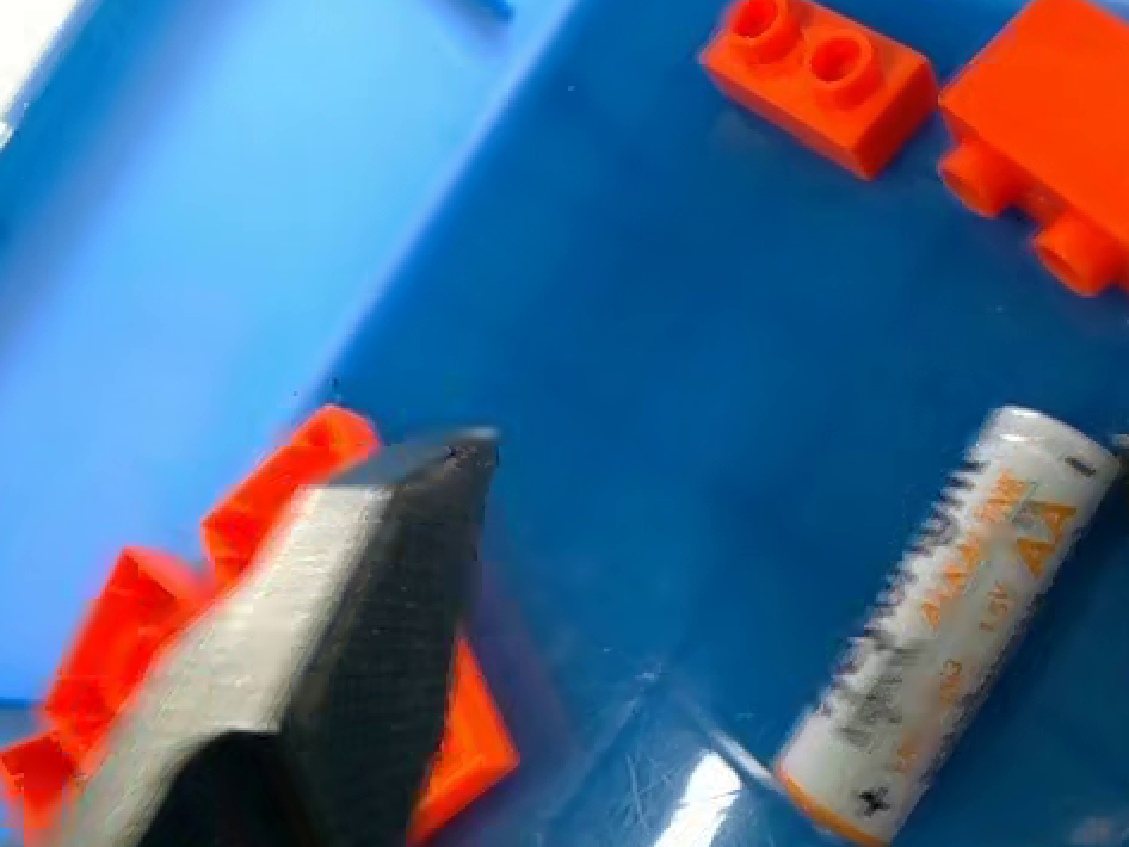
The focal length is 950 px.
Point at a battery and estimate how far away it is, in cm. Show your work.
Location: (941, 619)
Opposite edges: (819, 824), (1067, 425)
Apparent span = √((1067 - 819)² + (824 - 425)²) = 470 px
Physical span ≈ 5.1 cm
Depth = focal length · physical span / apparent span = 950 · 5.1 / 470 = 10.3 cm
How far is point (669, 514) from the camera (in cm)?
13.6
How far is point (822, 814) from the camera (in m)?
0.103
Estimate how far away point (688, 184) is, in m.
0.155
